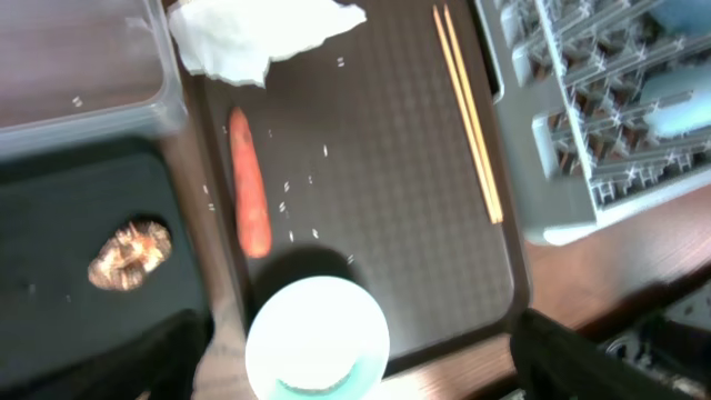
[request] Where does the orange carrot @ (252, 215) sit laterally compared with the fingertips?
[A] right: 9.1 cm
[B] left: 9.1 cm
[reply] B
[request] Still short of the white tissue @ (236, 35) after the jaws advance 10 cm straight ahead?
[A] Yes
[B] No
[reply] A
[request] If I want the fingers aimed exactly at the white tissue @ (236, 35), how do I shift them without going forward?
[A] left: 10.5 cm; up: 6.4 cm
[B] right: 10.5 cm; up: 6.4 cm
[C] right: 10.5 cm; down: 6.4 cm
[D] left: 10.5 cm; down: 6.4 cm
[reply] A
[request] Report fingertip-to-black tray @ (357, 101) range.
[A] 66.7 cm
[B] 44.9 cm
[C] 30.2 cm
[reply] C
[request] how far ahead along the gripper direction is the orange carrot
[A] 13.6 cm
[B] 20.5 cm
[C] 30.9 cm
[reply] B
